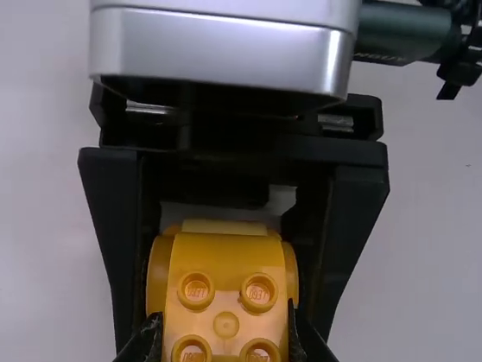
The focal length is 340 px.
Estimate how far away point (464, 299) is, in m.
0.15
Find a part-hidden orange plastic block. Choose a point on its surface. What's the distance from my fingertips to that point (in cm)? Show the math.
Where the fingertips would meet: at (214, 333), depth ≈ 9.5 cm
Part-hidden orange plastic block: at (224, 276), depth ≈ 9.2 cm
Ahead = object depth - fingertip depth = 9.2 - 9.5 = -0.3 cm
Right of the fingertips ≈ 0.3 cm
Down from the fingertips ≈ -1.6 cm
Straight-line distance = √(ahead² + right² + down²) = √((-0.3)² + 0.3² + (-1.6)²) = 1.7 cm
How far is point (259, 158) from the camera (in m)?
0.11
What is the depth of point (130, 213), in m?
0.10
